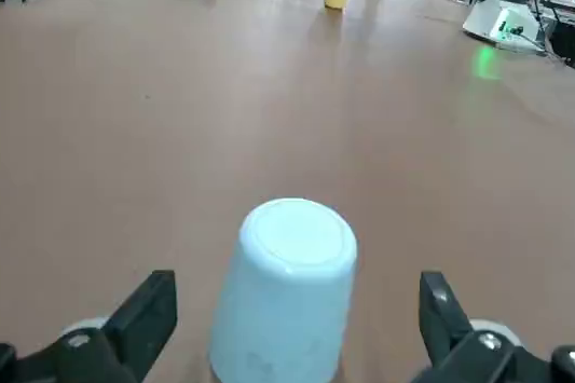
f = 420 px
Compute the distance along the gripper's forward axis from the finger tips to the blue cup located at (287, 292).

It's 2.5 centimetres.

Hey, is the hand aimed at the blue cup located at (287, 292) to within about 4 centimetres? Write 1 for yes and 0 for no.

1

